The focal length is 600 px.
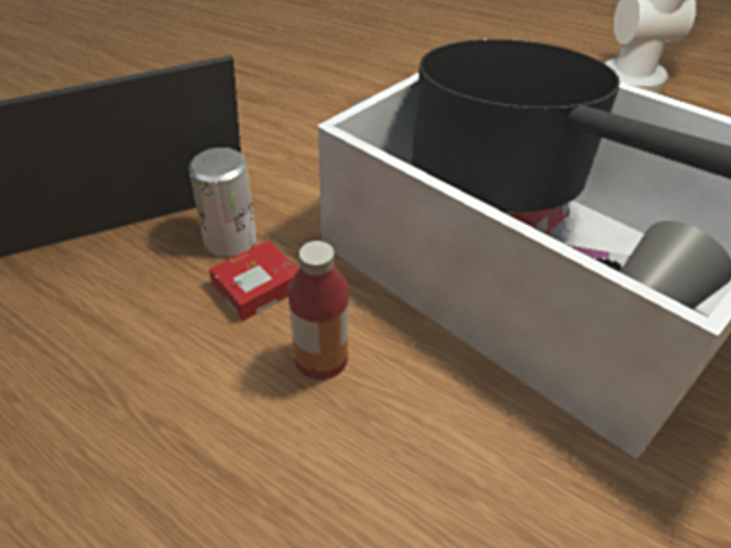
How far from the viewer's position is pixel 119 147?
2.165ft

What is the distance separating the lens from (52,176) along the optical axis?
2.137 feet

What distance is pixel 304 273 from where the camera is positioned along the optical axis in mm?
527

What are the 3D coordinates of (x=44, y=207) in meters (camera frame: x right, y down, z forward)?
(-0.387, -0.080, 0.682)

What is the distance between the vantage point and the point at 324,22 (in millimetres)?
1248

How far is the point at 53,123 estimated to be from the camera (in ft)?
1.97

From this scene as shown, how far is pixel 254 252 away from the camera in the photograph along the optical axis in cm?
69.4

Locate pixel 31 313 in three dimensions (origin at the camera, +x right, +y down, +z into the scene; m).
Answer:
(-0.383, 0.045, 0.654)

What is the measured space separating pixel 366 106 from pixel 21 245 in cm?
46.4

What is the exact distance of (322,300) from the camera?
1.740 ft

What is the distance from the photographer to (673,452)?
22.37 inches

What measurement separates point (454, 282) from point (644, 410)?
0.632 ft

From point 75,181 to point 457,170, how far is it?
43.9cm
